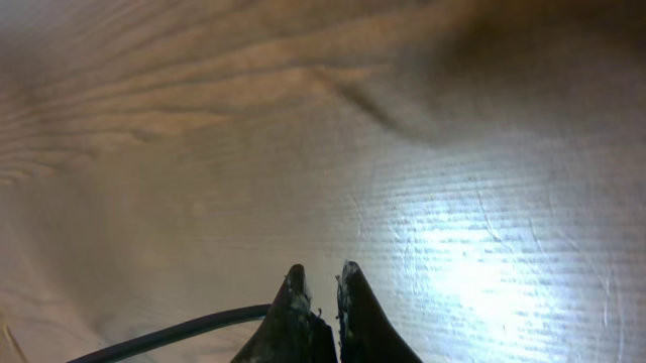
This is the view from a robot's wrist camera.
### What's the depth to the spot at 639,197? Use a full sentence.
The camera sees the spot at 639,197 at a depth of 11.4 centimeters.

### Out of the spot at 330,131 and the spot at 271,173, which is closer in? Use a full sentence.
Between the spot at 330,131 and the spot at 271,173, the one closer to the camera is the spot at 330,131.

### How far is the spot at 488,277 from where the picture was taken? Use a full sentence.
From where the picture was taken, the spot at 488,277 is about 15.0 centimeters away.

### Say how much deeper the spot at 77,42 sits than the spot at 305,48. Use a full sentence.
The depth gap between the spot at 305,48 and the farther spot at 77,42 is 9.2 centimeters.

### Along the viewing direction, how far away is the spot at 568,138? Use a full sentence.
The camera is separated from the spot at 568,138 by 11.8 centimeters.

### Let me check the distance from the spot at 488,277 to the spot at 305,48. Use a full sentence.
Between the spot at 488,277 and the spot at 305,48, the distance is 13.8 centimeters.

